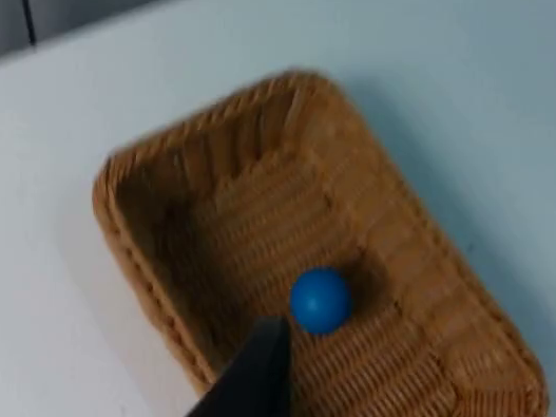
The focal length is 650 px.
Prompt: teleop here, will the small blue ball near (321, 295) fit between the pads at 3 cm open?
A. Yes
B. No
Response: B. No

